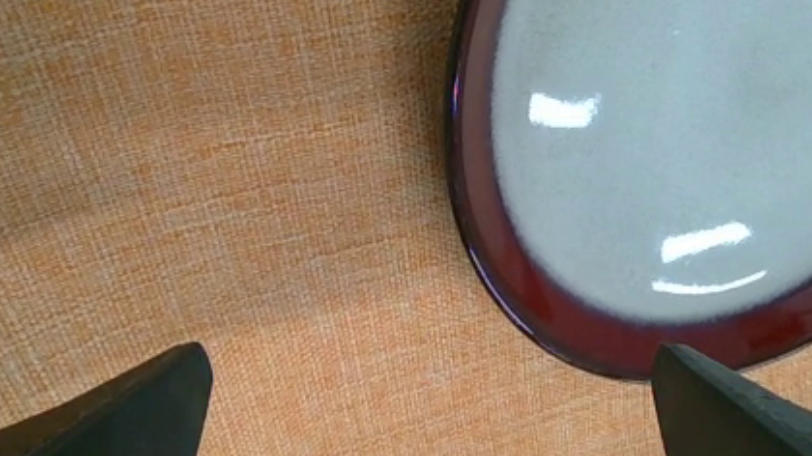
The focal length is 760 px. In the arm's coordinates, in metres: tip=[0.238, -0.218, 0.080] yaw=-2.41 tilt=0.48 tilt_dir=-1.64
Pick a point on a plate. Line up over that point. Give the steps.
Plate: at (751, 47)
Where the gripper would land: (349, 223)
Offset right in the picture ≈ 0.109 m
Offset up in the picture ≈ 0.038 m
Picture right, in the arm's axes = (cos(yaw), sin(yaw)) = (cos(-2.41), sin(-2.41)) = (-0.744, -0.668)
Picture up, in the arm's axes = (-sin(yaw), cos(yaw)) = (0.668, -0.744)
Move = offset right × picture right + offset up × picture up = 0.109 × (-0.744, -0.668) + 0.038 × (0.668, -0.744) = (-0.056, -0.101) m
New position = tip + move = (0.238, -0.218) + (-0.056, -0.101) = (0.182, -0.319) m
Length of the move = √((-0.056)² + (-0.101)²) = 0.115 m
Lined up before moving (within 0.02 m)? 0.115 ≥ 0.02, so no
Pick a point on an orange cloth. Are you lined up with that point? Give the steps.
Orange cloth: at (132, 39)
Where the gripper would land: (349, 223)
Offset right in the picture ≈ -0.043 m
Offset up in the picture ≈ 0.052 m
Picture right, in the arm's axes = (cos(yaw), sin(yaw)) = (cos(-2.41), sin(-2.41)) = (-0.744, -0.668)
Picture up, in the arm's axes = (-sin(yaw), cos(yaw)) = (0.668, -0.744)
Move = offset right × picture right + offset up × picture up = -0.043 × (-0.744, -0.668) + 0.052 × (0.668, -0.744) = (0.067, -0.010) m
New position = tip + move = (0.238, -0.218) + (0.067, -0.010) = (0.305, -0.228) m
Length of the move = √(0.067² + (-0.010)²) = 0.068 m
Lined up (within 0.02 m)? 0.068 ≥ 0.02, so no
